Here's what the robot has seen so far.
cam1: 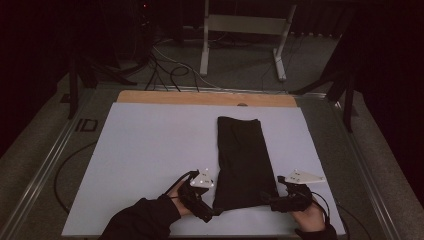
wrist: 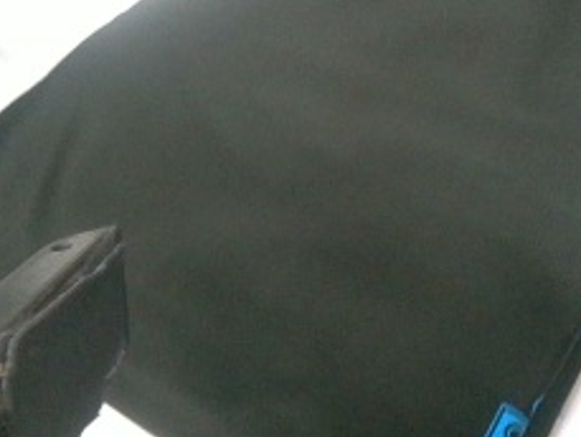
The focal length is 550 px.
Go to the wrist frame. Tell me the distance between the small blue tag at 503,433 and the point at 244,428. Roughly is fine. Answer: They're about 6 centimeters apart.
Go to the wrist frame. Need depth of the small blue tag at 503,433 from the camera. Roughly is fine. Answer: The small blue tag at 503,433 sits about 12 centimeters away.
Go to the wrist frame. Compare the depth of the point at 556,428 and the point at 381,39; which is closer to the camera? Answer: I'd say the point at 556,428.
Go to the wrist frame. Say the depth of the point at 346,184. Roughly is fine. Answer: The point at 346,184 sits about 16 centimeters away.
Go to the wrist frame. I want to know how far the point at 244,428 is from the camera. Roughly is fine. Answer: Estimated at 13 centimeters.
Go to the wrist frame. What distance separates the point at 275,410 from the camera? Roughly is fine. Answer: Maybe 13 centimeters.
